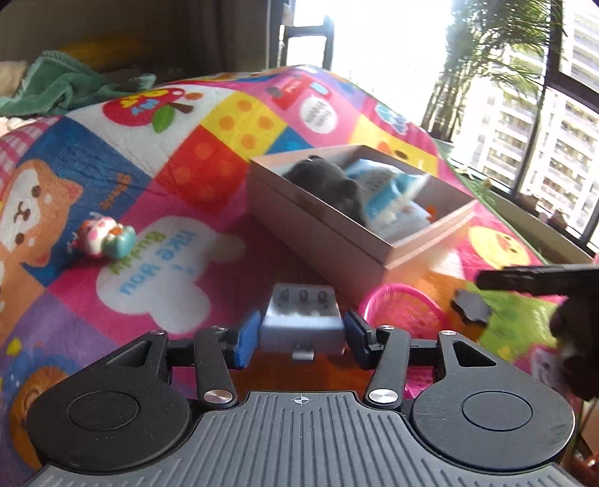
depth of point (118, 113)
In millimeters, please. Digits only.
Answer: 292
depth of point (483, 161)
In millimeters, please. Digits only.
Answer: 1744
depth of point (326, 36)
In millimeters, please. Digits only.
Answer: 2177
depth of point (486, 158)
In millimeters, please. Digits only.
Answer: 1720
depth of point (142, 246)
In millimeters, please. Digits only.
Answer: 263
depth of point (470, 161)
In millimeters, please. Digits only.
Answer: 1829
